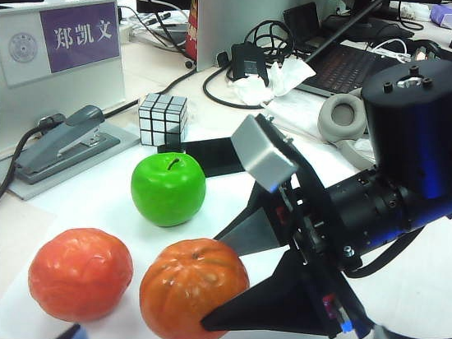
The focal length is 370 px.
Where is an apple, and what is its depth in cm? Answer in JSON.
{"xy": [168, 180], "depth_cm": 38.1}
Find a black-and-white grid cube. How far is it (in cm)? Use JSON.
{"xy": [163, 116], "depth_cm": 52.3}
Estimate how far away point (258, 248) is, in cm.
32.0
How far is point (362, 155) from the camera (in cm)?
56.4
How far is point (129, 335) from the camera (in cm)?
31.7
